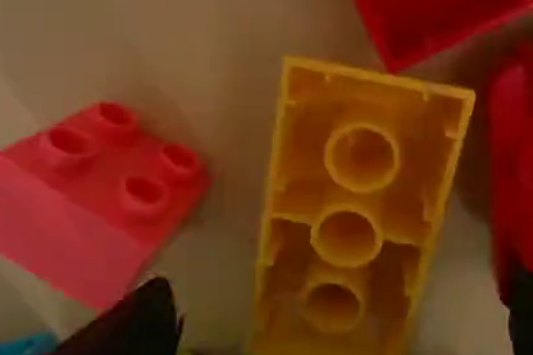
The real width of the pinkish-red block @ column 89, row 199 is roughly three centimetres.
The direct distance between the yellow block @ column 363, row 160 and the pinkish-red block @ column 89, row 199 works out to five centimetres.
